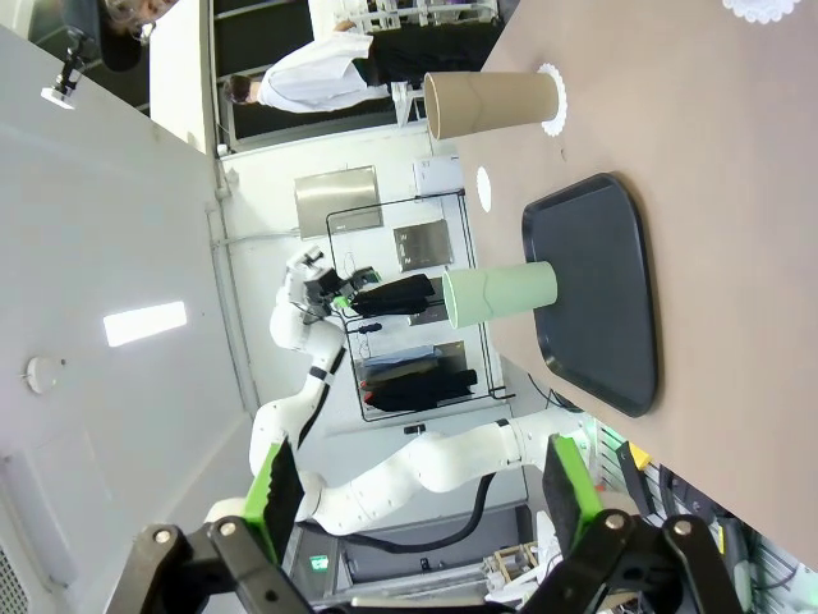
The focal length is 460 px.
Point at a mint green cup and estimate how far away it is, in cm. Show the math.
Pixel: (478, 294)
Opposite edges: (444, 301), (554, 274)
Span in pixels = sqrt((554 - 444)**2 + (301 - 274)**2) = 113 px
Actual span ~ 17.0 cm
Depth = focal length * actual span / span in pixels = 460 * 17.0 / 113 = 69.2 cm
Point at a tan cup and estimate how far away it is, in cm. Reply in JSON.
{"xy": [467, 102], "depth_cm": 48.8}
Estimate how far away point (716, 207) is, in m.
0.29
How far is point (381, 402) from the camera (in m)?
4.45
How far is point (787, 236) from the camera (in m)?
0.22
